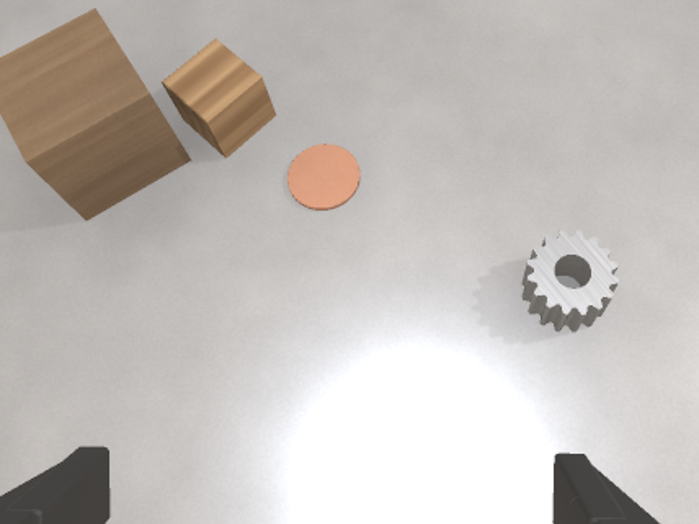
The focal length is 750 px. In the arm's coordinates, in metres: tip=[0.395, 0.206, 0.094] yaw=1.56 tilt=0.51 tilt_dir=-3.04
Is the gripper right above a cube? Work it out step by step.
Cube: pixel (221, 97)
Going straight down, the gripper lands at: (359, 506)
Offset right in the picture ≈ -0.045 m
Offset up in the picture ≈ 0.118 m
Picture right, in the arm's axes = (cos(yaw), sin(yaw)) = (cos(1.56), sin(1.56)) = (0.011, 1.000)
Picture up, in the arm's axes = (-sin(yaw), cos(yaw)) = (-1.000, 0.011)
Move = offset right × picture right + offset up × picture up = -0.045 × (0.011, 1.000) + 0.118 × (-1.000, 0.011) = (-0.118, -0.044) m
New position = tip + move = (0.395, 0.206) + (-0.118, -0.044) = (0.277, 0.162) m
Length of the move = √((-0.118)² + (-0.044)²) = 0.126 m
Lined up (within 0.02 m)? 0.126 ≥ 0.02, so no
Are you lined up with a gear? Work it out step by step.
Gear: pixel (575, 266)
Going straight down, the gripper lands at: (359, 506)
Offset right in the picture ≈ 0.061 m
Offset up in the picture ≈ 0.066 m
Picture right, in the arm's axes = (cos(yaw), sin(yaw)) = (cos(1.56), sin(1.56)) = (0.011, 1.000)
Picture up, in the arm's axes = (-sin(yaw), cos(yaw)) = (-1.000, 0.011)
Move = offset right × picture right + offset up × picture up = 0.061 × (0.011, 1.000) + 0.066 × (-1.000, 0.011) = (-0.065, 0.062) m
New position = tip + move = (0.395, 0.206) + (-0.065, 0.062) = (0.330, 0.268) m
Length of the move = √((-0.065)² + 0.062²) = 0.090 m
Lined up (within 0.02 m)? 0.090 ≥ 0.02, so no
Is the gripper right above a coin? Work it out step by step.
Coin: pixel (324, 177)
Going straight down, the gripper lands at: (359, 506)
Offset right in the picture ≈ -0.015 m
Offset up in the picture ≈ 0.100 m
Picture right, in the arm's axes = (cos(yaw), sin(yaw)) = (cos(1.56), sin(1.56)) = (0.011, 1.000)
Picture up, in the arm's axes = (-sin(yaw), cos(yaw)) = (-1.000, 0.011)
Move = offset right × picture right + offset up × picture up = -0.015 × (0.011, 1.000) + 0.100 × (-1.000, 0.011) = (-0.100, -0.014) m
New position = tip + move = (0.395, 0.206) + (-0.100, -0.014) = (0.295, 0.192) m
Length of the move = √((-0.100)² + (-0.014)²) = 0.101 m
Lined up (within 0.02 m)? 0.101 ≥ 0.02, so no
